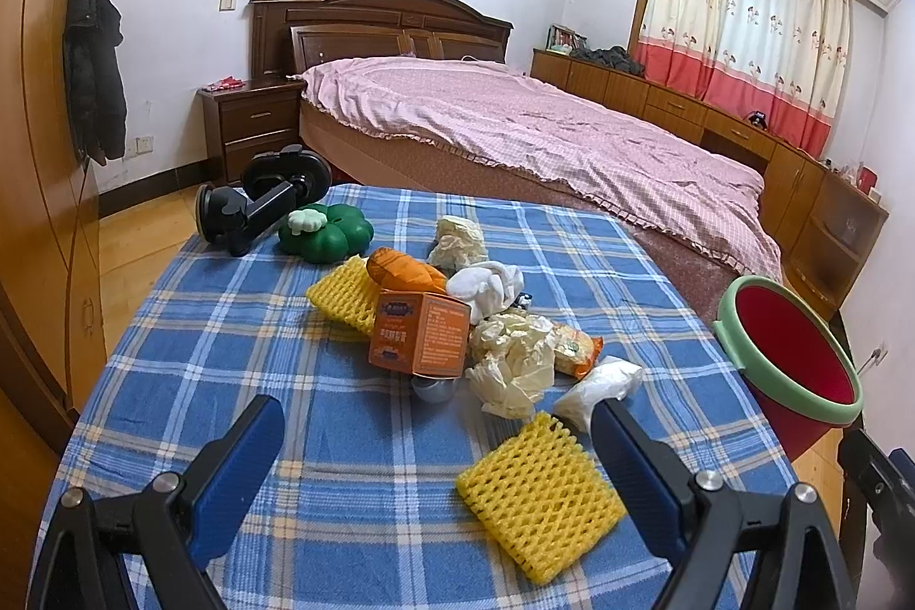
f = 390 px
Is the orange carton small enough across to fit a 0.03 m opening?
A) Yes B) No
-> B) No
The white plastic bag at (611,379) — depth?
A) 0.495 m B) 0.063 m C) 0.125 m D) 0.249 m
-> D) 0.249 m
Which of the two, the blue plaid cloth or the green pumpkin-shaped toy, is further from the camera?
A) the green pumpkin-shaped toy B) the blue plaid cloth
-> A) the green pumpkin-shaped toy
